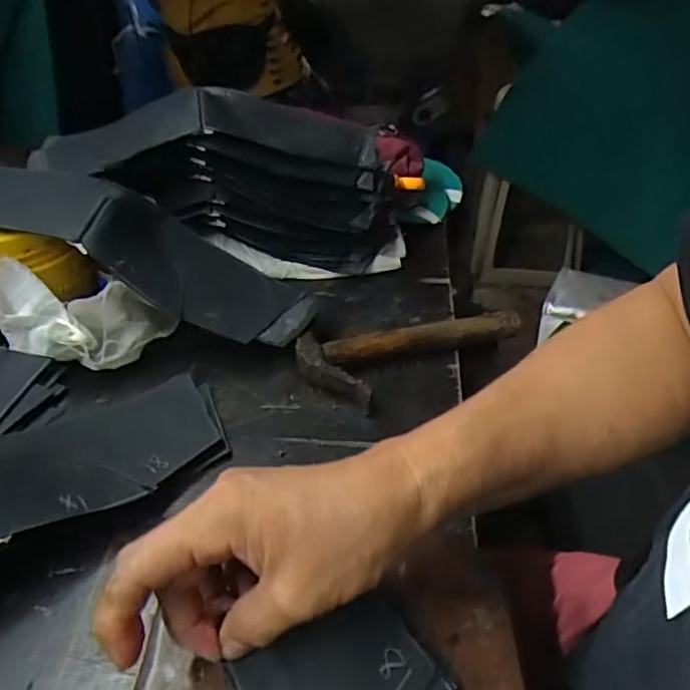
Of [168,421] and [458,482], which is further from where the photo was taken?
[168,421]

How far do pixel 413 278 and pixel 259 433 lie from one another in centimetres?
24.4

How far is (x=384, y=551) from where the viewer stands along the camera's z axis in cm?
24.6

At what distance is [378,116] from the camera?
2.698 metres

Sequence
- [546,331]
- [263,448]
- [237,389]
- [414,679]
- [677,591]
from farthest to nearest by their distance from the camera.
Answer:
[546,331] → [237,389] → [263,448] → [414,679] → [677,591]

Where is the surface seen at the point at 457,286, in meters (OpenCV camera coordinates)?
(0.356, -0.185, 1.922)

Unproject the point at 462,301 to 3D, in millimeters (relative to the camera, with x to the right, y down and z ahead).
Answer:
(369, -136, 1908)

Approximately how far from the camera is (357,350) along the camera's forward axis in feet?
1.554

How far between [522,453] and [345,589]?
100 millimetres

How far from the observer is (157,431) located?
41.2 cm

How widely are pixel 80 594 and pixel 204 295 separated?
0.760 feet

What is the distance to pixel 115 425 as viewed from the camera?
1.362ft

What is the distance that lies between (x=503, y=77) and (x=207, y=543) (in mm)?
1663

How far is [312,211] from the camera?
0.556 m

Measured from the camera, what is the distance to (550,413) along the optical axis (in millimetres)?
288

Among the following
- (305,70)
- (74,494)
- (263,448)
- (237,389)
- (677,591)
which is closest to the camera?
(677,591)

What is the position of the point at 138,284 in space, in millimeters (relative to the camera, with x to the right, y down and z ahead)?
(-155, -46, 459)

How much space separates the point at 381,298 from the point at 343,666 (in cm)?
34.7

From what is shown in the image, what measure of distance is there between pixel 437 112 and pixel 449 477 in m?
1.555

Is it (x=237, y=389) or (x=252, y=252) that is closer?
(x=237, y=389)

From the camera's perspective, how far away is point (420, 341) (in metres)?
0.484

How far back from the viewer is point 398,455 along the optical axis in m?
0.266

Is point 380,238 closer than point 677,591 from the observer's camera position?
No
